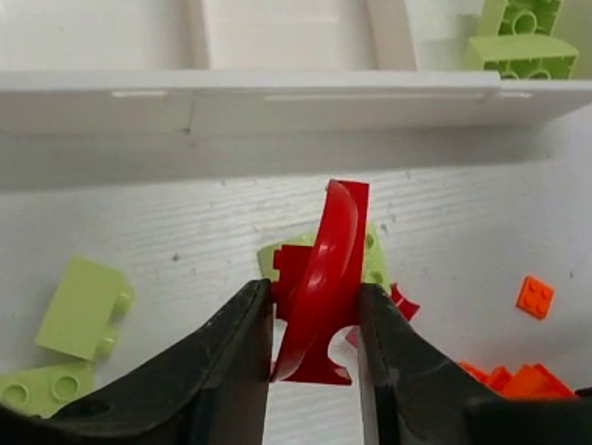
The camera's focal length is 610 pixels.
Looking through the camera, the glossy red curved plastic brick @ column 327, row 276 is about 13.7 centimetres away.
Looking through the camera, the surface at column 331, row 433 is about 25.1 centimetres away.
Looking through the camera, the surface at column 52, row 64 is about 25.3 centimetres away.
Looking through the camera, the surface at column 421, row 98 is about 24.1 centimetres away.
